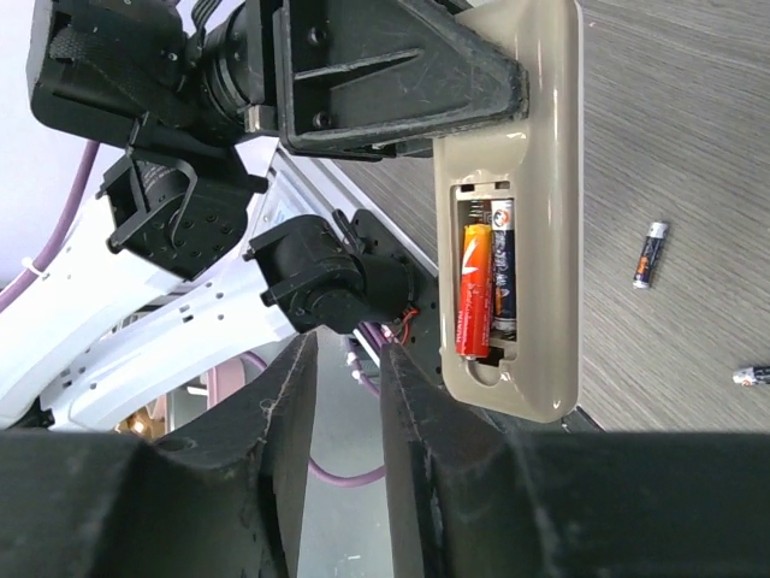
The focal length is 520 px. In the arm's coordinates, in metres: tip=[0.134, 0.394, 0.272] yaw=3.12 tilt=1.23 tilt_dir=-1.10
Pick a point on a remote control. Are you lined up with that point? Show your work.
Remote control: at (513, 205)
Spot straight below the gripper: (701, 345)
Gap right in the picture ~ 0.028 m (as if seen from straight overhead; perspective puts the point's pixel left of the landing spot)
Gap up in the picture ~ 0.044 m
Picture right, in the arm's axes = (cos(yaw), sin(yaw)) = (cos(3.12), sin(3.12)) = (-1.000, 0.022)
Picture up, in the arm's axes = (-sin(yaw), cos(yaw)) = (-0.022, -1.000)
Move = gap right * picture right + gap up * picture up = 0.028 * (-1.000, 0.022) + 0.044 * (-0.022, -1.000) = (-0.029, -0.043) m
New position = tip + move = (0.134, 0.394) + (-0.029, -0.043) = (0.105, 0.351) m
Distance to move = sqrt((-0.029)**2 + (-0.043)**2) = 0.052 m
Lined up (within 0.02 m)? 0.052 >= 0.02, so no
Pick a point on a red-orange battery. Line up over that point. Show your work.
Red-orange battery: at (473, 289)
Spot straight below the gripper: (701, 345)
Gap right in the picture ~ 0.013 m (as if seen from straight overhead; perspective puts the point's pixel left of the landing spot)
Gap up in the picture ~ 0.019 m
Picture right, in the arm's axes = (cos(yaw), sin(yaw)) = (cos(3.12), sin(3.12)) = (-1.000, 0.022)
Picture up, in the arm's axes = (-sin(yaw), cos(yaw)) = (-0.022, -1.000)
Move = gap right * picture right + gap up * picture up = 0.013 * (-1.000, 0.022) + 0.019 * (-0.022, -1.000) = (-0.013, -0.019) m
New position = tip + move = (0.134, 0.394) + (-0.013, -0.019) = (0.121, 0.375) m
Distance to move = sqrt((-0.013)**2 + (-0.019)**2) = 0.023 m
Lined up already (within 0.02 m)? 0.023 >= 0.02, so no
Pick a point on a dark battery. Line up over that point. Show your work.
Dark battery: at (501, 266)
Spot straight below the gripper: (701, 345)
Gap right in the picture ~ 0.020 m (as if seen from straight overhead; perspective puts the point's pixel left of the landing spot)
Gap up in the picture ~ 0.026 m
Picture right, in the arm's axes = (cos(yaw), sin(yaw)) = (cos(3.12), sin(3.12)) = (-1.000, 0.022)
Picture up, in the arm's axes = (-sin(yaw), cos(yaw)) = (-0.022, -1.000)
Move = gap right * picture right + gap up * picture up = 0.020 * (-1.000, 0.022) + 0.026 * (-0.022, -1.000) = (-0.021, -0.026) m
New position = tip + move = (0.134, 0.394) + (-0.021, -0.026) = (0.113, 0.368) m
Distance to move = sqrt((-0.021)**2 + (-0.026)**2) = 0.033 m
Lined up already (within 0.02 m)? 0.033 >= 0.02, so no
